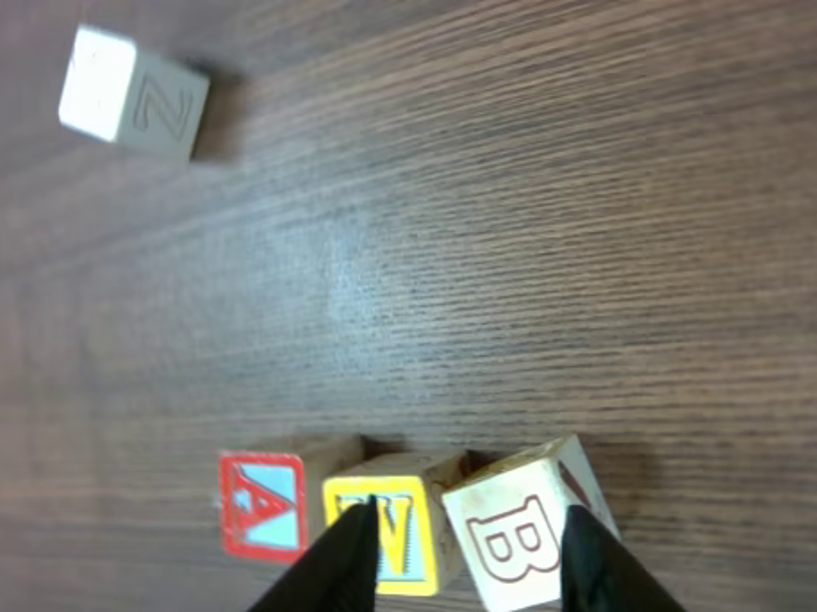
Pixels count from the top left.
Q: If the image were flipped vertically, which would be further left, the red-faced cube located at (273, 473) or the white cube located at (131, 104)?
A: the white cube
Q: If the white cube located at (131, 104) were moved to the opposite side of the gripper, would it then be to the right of the gripper from the camera's view?
A: yes
Q: From the camera's view, which way, left or right, would the gripper need to slide to meet the red-faced cube located at (273, 473)?
A: left
